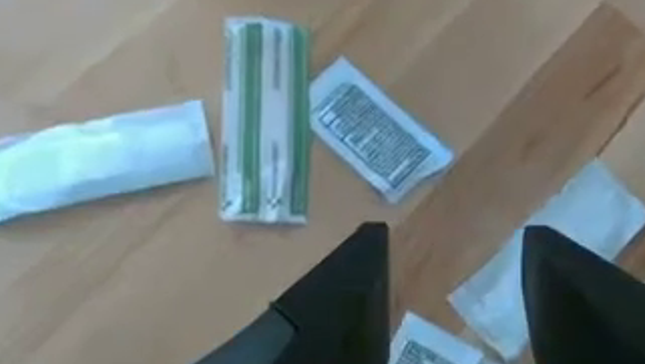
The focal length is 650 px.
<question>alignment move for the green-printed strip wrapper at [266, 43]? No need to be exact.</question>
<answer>Left 7 centimetres, then up 0 centimetres.</answer>
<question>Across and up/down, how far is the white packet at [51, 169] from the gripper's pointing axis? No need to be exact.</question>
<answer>Left 15 centimetres, then down 4 centimetres.</answer>
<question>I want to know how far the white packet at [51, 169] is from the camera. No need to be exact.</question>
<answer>25 centimetres.</answer>
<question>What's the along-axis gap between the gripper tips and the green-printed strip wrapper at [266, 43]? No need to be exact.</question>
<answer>18 centimetres.</answer>
